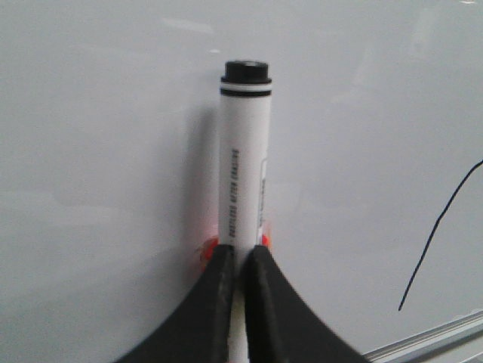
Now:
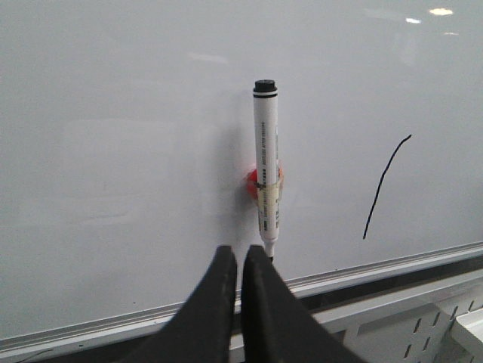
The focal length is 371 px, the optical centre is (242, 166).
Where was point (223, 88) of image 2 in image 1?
[151, 75]
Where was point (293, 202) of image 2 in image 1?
[294, 273]
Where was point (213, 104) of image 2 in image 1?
[130, 109]
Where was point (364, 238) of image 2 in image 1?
[400, 309]
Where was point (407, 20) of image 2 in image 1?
out of view
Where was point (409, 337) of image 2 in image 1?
out of view
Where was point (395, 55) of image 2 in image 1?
out of view
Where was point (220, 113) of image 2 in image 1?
[148, 128]
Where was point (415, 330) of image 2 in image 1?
out of view
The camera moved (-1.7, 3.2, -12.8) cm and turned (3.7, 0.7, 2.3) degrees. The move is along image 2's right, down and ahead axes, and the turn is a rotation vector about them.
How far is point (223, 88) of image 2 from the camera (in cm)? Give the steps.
In image 1: (151, 75)
Lens distortion: small
Without the rotation = (151, 75) rotated by (-3.7, -0.7, -2.3) degrees = (144, 104)
Parallax in x = 144 - 223 = -79 px
Pixels from centre = 144 - 242 = -98 px
Depth = (focal length · move right - pixels from centre · move ahead) / parallax = (371 · (-1.7) - (-98) · (-12.8)) / (-79) = (-630.7 - 1254.4) / (-79) = -1885.1 / (-79) = 23.9 cm
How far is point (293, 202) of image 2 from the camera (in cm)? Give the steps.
In image 1: (294, 273)
Lens distortion: small
Without the rotation = (294, 273) rotated by (-3.7, -0.7, -2.3) degrees = (295, 297)
Parallax in y = 297 - 202 = 95 px
Pixels from centre = 297 - 166 = 131 px
Depth = (focal length · move down - pixels from centre · move ahead) / parallax = (371 · 3.2 - 131 · (-12.8)) / 95 = (1187.2 - (-1676.8)) / 95 = 2864 / 95 = 30.1 cm
